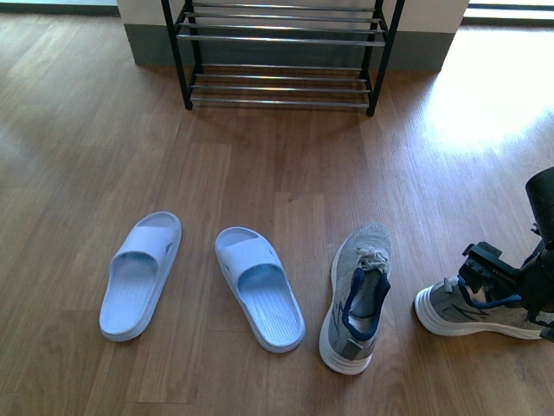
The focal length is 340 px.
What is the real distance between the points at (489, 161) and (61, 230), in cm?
99.5
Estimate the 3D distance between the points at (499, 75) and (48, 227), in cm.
133.6
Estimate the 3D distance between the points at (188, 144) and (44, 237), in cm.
36.4
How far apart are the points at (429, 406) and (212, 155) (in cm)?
65.2
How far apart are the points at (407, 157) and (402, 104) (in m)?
0.220
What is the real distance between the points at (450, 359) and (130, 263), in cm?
57.4
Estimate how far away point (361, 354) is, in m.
0.480
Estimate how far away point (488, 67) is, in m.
1.112
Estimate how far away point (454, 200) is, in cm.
76.1
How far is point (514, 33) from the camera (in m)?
1.263
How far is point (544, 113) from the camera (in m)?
0.972
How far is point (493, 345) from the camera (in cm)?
56.4
